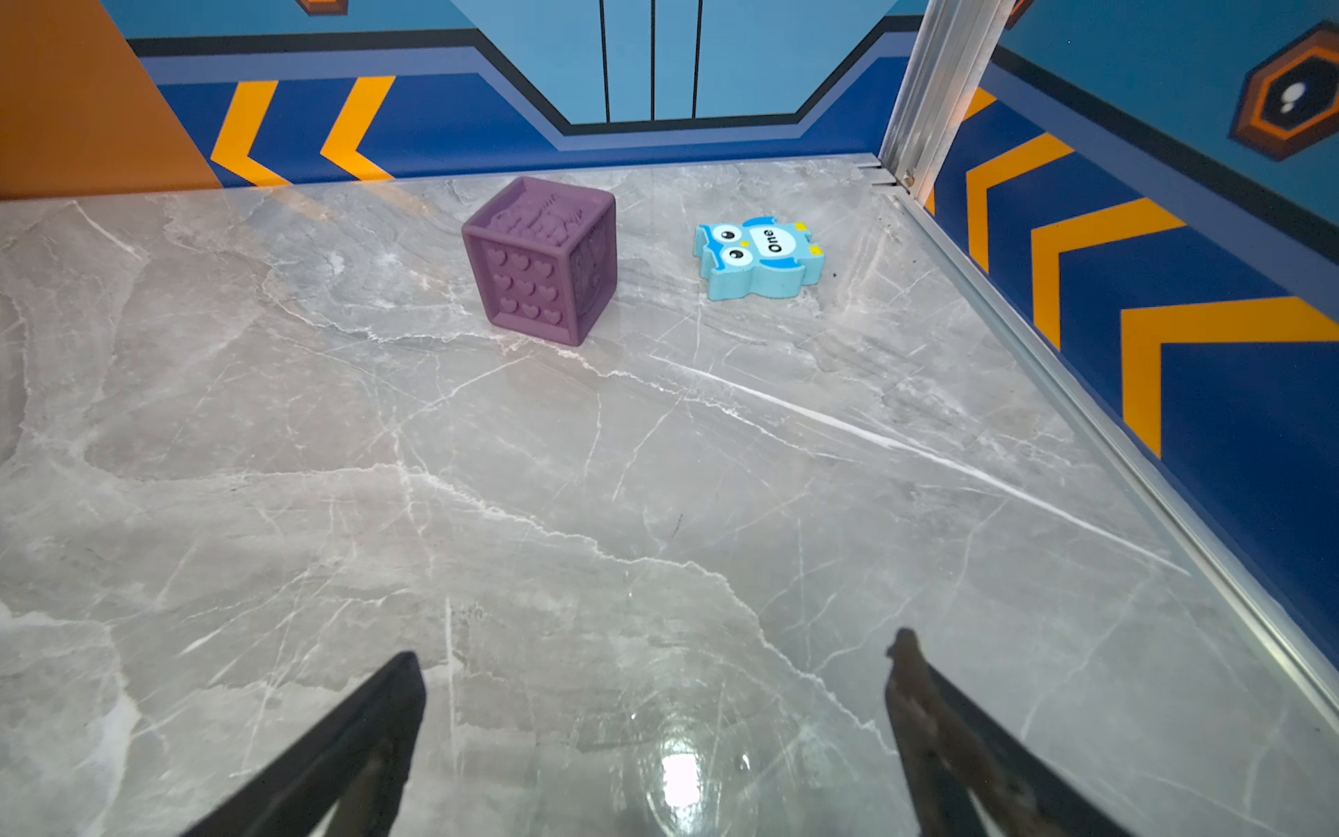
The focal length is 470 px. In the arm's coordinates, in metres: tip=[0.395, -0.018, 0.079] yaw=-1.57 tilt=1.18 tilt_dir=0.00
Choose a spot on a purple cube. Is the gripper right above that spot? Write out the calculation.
Purple cube: pixel (541, 248)
Going straight down, the gripper lands at: (657, 737)
Gap right in the picture ≈ -0.054 m
Gap up in the picture ≈ 0.166 m
Picture right, in the arm's axes = (cos(yaw), sin(yaw)) = (cos(-1.57), sin(-1.57)) = (0.001, -1.000)
Picture up, in the arm's axes = (-sin(yaw), cos(yaw)) = (1.000, 0.001)
Move = gap right · picture right + gap up · picture up = -0.054 · (0.001, -1.000) + 0.166 · (1.000, 0.001) = (0.166, 0.054) m
Goal = tip + move = (0.395, -0.018) + (0.166, 0.054) = (0.561, 0.036) m
Distance to move = √(0.166² + 0.054²) = 0.175 m
Lined up (within 0.02 m)? 0.175 ≥ 0.02, so no
